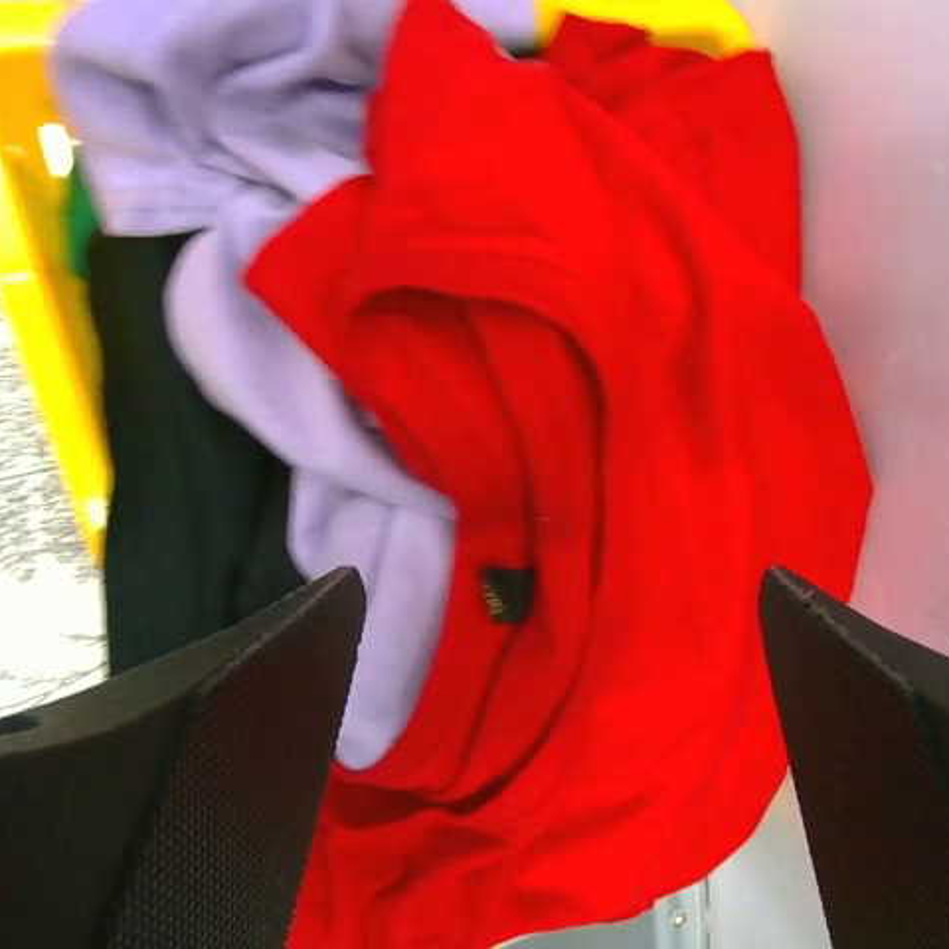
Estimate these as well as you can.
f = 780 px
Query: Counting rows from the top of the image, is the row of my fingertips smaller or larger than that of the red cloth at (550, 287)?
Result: Larger.
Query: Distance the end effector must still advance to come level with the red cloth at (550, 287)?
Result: 6.7 cm.
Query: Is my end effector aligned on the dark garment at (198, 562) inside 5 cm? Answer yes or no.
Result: No.
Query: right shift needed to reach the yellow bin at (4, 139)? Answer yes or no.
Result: No.
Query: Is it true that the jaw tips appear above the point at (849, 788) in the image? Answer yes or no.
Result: Yes.
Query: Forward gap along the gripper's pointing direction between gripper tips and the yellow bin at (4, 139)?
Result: 11.5 cm.
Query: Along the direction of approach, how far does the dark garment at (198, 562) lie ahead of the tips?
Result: 4.8 cm.
